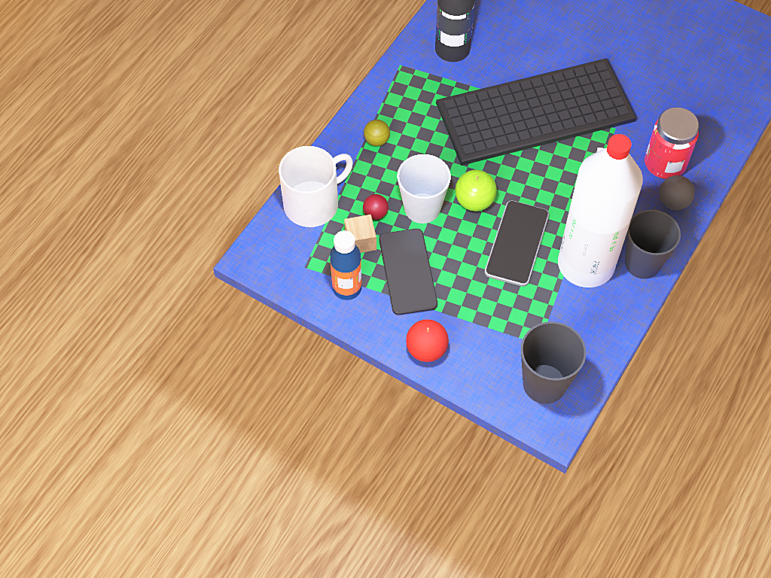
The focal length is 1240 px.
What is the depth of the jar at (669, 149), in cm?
199.8
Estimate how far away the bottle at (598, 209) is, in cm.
170.0
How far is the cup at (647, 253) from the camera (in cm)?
185.1
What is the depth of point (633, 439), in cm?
259.5
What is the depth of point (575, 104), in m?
2.02
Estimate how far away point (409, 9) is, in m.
3.17
